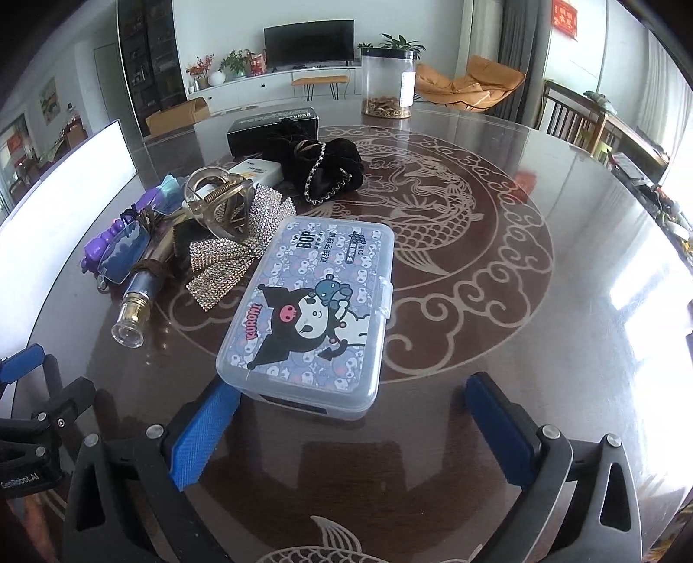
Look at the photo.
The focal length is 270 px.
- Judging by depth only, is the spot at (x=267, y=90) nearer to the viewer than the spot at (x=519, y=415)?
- No.
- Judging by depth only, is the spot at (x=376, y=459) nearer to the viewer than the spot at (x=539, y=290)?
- Yes.
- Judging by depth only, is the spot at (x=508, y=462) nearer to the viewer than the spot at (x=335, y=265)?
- Yes.
